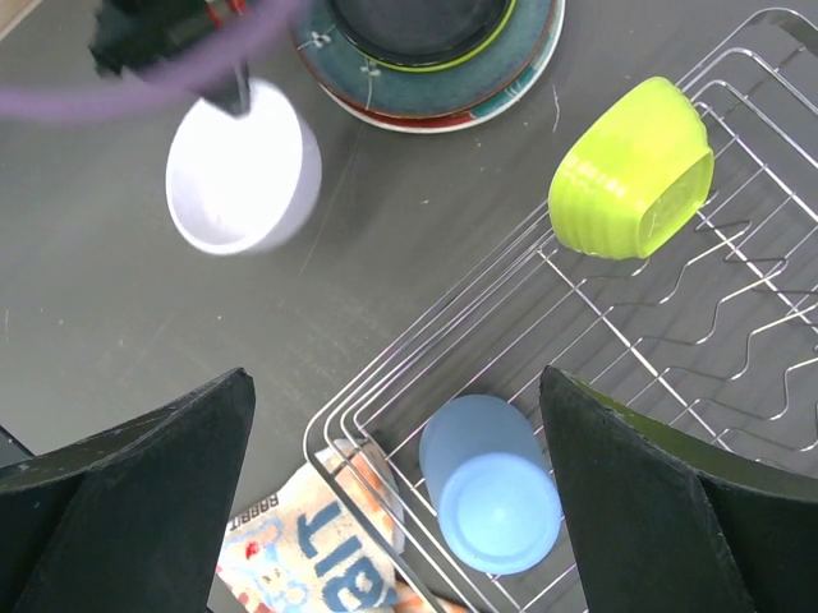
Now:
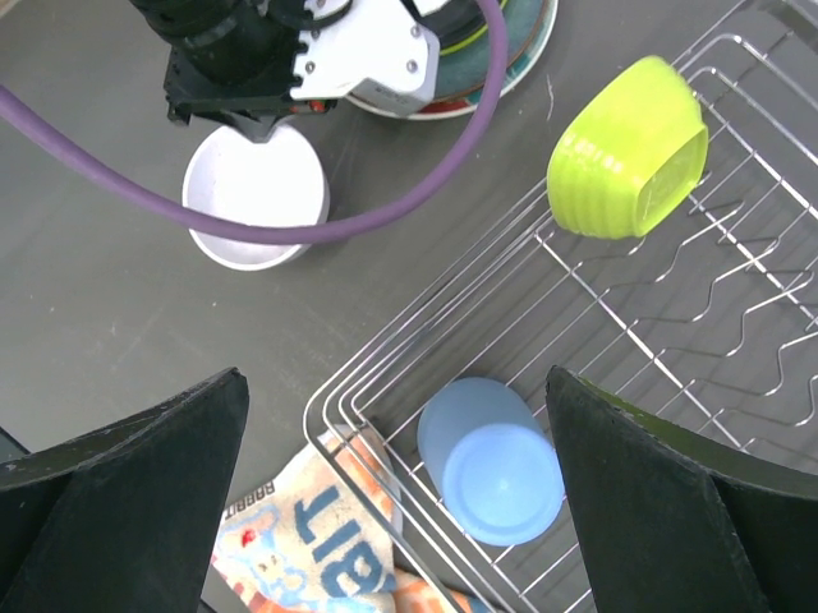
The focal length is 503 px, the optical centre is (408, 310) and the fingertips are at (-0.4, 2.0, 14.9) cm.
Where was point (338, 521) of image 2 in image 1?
[339, 537]
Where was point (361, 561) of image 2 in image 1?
[362, 576]
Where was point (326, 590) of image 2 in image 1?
[327, 605]
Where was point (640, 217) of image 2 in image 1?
[644, 239]
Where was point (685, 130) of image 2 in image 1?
[690, 154]
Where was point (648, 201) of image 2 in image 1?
[652, 222]
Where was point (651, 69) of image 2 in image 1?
[656, 91]
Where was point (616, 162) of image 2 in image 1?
[619, 186]
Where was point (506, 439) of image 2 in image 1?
[503, 469]
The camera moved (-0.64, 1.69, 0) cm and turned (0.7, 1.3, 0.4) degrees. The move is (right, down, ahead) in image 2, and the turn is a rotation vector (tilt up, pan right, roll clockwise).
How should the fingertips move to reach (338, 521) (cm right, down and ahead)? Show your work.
Same point in image 1: (339, 537)
Lens distortion: small
Corrected for the turn = (339, 537) rotated by (-0.7, -1.3, -0.4) degrees = (329, 546)
Parallax in y = 546 - 521 = 25 px
Pixels from centre = 546 - 310 = 236 px
Depth = (focal length * move down - pixels from centre * move ahead) / parallax = (503 * 1.69 - 236 * 0) / 25 = (850.07 - 0) / 25 = 850.07 / 25 = 34.0 cm
Right of the camera ~ -4.8 cm
Down from the camera ~ 14.4 cm
Offset = (right, down, depth) - fingertips = (-4.8, 14.4, 34.0) - (-0.4, 2.0, 14.9) = (-4.4, 12.4, 19.1) cm
Would closing now pinch that exact spot? no
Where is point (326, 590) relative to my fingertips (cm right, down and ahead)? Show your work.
Same point in image 1: (327, 605)
Lens distortion: small
Corrected for the turn = (327, 605) rotated by (-0.7, -1.3, -0.4) degrees = (317, 615)
Parallax in y = 615 - 590 = 25 px
Pixels from centre = 615 - 310 = 305 px
Depth = (focal length * move down - pixels from centre * move ahead) / parallax = (503 * 1.69 - 305 * 0) / 25 = (850.07 - 0) / 25 = 850.07 / 25 = 34.0 cm
Right of the camera ~ -5.6 cm
Down from the camera ~ 19.2 cm
Offset = (right, down, depth) - fingertips = (-5.6, 19.2, 34.0) - (-0.4, 2.0, 14.9) = (-5.2, 17.2, 19.1) cm
Would closing now pinch that exact spot? no
